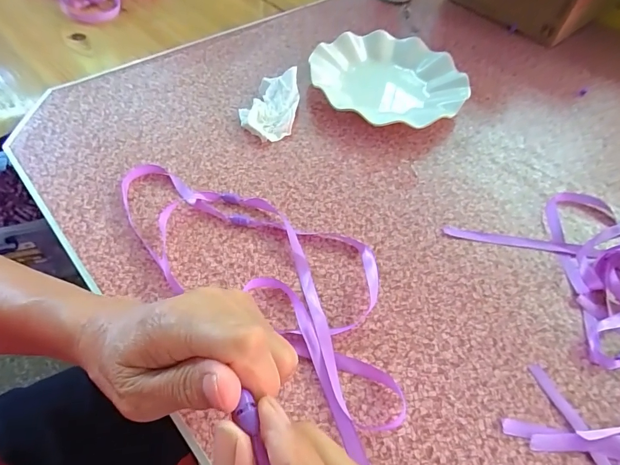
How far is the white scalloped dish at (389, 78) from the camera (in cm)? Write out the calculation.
Endpoints: (310, 72), (470, 84)
Actual size ≈ 19.7 cm
Size in pixels = √((470 − 310)² + (84 − 72)²) = 160 px
Focal length ≈ 380 px
Distance from the camera = focal length × actual size / size in pixels = 380 × 19.7 / 160 = 46.8 cm
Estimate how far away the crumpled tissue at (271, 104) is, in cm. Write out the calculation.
Endpoints: (296, 66), (263, 141)
Actual size ≈ 9.2 cm
Size in pixels = √((296 − 263)² + (141 − 66)²) = 82 px
Distance from the camera = focal length × actual size / size in pixels = 380 × 9.2 / 82 = 42.6 cm
